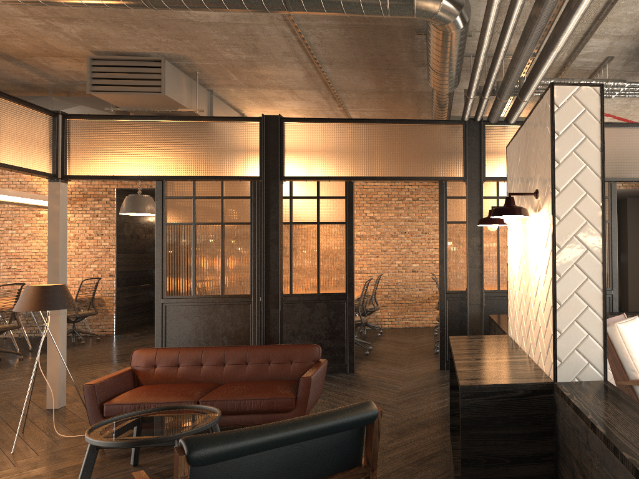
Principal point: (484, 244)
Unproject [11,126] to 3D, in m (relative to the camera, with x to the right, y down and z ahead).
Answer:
(-3.93, -0.98, 4.31)

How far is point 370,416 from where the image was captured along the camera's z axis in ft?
6.66

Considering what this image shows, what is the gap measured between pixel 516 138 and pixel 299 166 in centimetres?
277

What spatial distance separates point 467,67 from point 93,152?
360 cm

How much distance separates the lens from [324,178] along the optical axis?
16.6 feet

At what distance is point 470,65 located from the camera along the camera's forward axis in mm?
4740

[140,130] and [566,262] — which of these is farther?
[140,130]

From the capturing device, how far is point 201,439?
5.50 ft

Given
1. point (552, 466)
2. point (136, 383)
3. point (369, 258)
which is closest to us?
point (552, 466)

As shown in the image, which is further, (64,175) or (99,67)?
(64,175)

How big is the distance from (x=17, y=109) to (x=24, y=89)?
122 centimetres

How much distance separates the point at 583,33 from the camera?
4.08 meters

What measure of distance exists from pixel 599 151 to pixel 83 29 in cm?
406

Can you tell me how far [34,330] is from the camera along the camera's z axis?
9204mm

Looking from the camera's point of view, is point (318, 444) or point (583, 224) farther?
point (583, 224)

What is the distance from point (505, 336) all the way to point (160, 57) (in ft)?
12.2

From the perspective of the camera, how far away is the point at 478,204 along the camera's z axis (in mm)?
5242

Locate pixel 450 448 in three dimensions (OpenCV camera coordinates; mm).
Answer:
(-219, 1339, 3414)

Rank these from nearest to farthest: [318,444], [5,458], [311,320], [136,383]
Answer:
[318,444], [5,458], [136,383], [311,320]

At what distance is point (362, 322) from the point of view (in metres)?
7.12

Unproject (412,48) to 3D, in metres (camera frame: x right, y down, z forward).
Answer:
(-0.60, -1.64, 4.34)

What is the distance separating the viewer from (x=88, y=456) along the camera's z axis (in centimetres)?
292

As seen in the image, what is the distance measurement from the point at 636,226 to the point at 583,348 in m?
10.3
